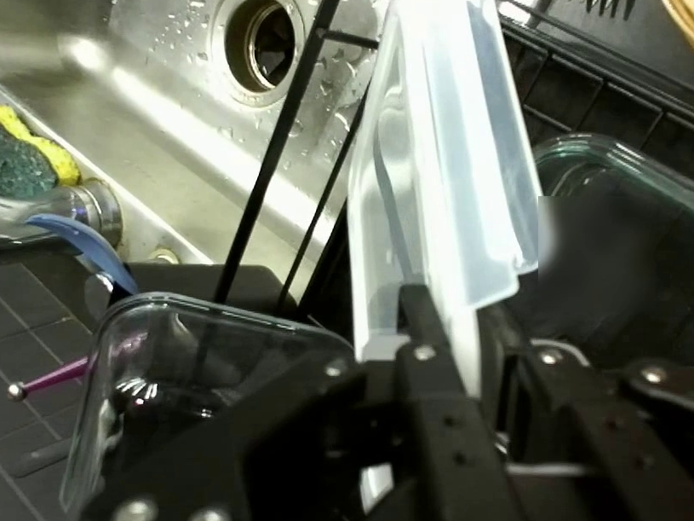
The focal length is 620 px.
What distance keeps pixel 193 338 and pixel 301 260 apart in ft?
0.301

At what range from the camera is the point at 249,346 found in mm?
327

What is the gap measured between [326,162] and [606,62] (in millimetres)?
328

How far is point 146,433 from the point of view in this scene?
0.301 metres

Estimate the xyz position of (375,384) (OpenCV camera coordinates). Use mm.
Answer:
(6, 25, 124)

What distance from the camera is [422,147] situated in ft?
0.554

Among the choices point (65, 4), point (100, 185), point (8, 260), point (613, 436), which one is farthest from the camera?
point (65, 4)

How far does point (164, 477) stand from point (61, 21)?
0.697m

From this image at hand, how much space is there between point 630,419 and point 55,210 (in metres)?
0.492

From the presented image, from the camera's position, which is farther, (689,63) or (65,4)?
(65,4)

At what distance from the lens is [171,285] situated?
335mm

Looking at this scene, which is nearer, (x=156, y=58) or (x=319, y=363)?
(x=319, y=363)

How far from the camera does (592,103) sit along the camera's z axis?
0.887 ft

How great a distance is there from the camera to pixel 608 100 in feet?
0.879

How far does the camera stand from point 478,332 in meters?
0.157

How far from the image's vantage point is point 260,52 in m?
0.631

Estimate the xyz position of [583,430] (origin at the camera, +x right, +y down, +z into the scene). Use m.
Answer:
(0.037, 0.026, 0.096)

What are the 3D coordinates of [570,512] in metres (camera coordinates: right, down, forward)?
(0.032, 0.036, 0.088)

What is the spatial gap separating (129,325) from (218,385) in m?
0.054

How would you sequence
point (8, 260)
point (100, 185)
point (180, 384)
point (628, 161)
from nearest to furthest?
point (628, 161) < point (180, 384) < point (8, 260) < point (100, 185)

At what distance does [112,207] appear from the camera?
532 mm

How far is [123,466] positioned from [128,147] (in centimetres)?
37.3

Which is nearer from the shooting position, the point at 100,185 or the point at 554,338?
the point at 554,338
